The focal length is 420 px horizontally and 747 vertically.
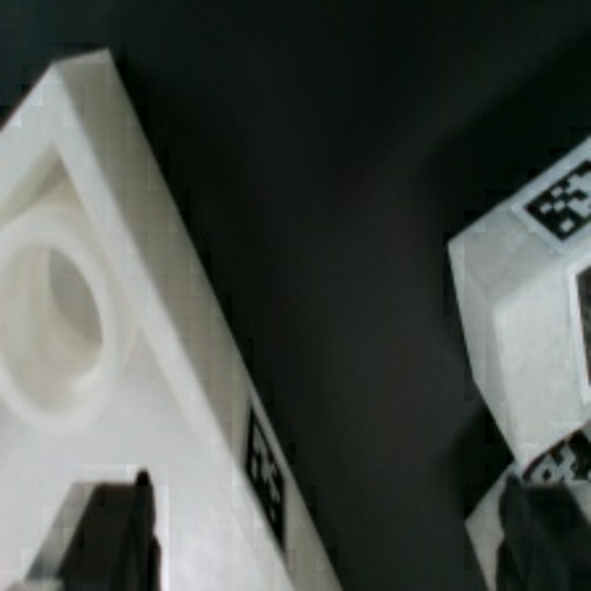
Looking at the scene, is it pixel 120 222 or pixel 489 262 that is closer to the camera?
pixel 120 222

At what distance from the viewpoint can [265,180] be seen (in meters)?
0.126

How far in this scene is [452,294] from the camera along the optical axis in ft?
0.447

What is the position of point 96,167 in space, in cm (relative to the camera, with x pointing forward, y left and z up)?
(9.3, 4.5, 1.5)

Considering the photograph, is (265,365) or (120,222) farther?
(265,365)

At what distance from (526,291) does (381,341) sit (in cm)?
4.6

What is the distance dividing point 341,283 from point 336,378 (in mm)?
19

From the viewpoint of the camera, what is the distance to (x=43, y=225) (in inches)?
3.84

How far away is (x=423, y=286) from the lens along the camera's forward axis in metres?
0.135

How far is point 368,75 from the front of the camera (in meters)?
0.121

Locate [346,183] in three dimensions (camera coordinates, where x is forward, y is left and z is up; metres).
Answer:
(0.127, -0.014, 0.019)

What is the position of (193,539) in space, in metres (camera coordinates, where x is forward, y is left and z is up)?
(0.149, 0.038, -0.050)

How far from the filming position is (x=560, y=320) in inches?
4.16

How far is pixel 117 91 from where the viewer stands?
11.4 centimetres

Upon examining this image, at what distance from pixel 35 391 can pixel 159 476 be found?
0.044m

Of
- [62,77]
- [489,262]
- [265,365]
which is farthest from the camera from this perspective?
[265,365]

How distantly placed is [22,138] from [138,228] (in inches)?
1.01

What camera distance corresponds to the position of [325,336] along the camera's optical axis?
0.137 meters

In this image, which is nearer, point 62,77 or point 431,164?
point 62,77

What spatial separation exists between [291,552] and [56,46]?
106mm

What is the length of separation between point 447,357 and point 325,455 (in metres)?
0.045

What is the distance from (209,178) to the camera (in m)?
0.125

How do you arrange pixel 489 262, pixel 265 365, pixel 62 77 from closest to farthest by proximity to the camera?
pixel 62 77, pixel 489 262, pixel 265 365
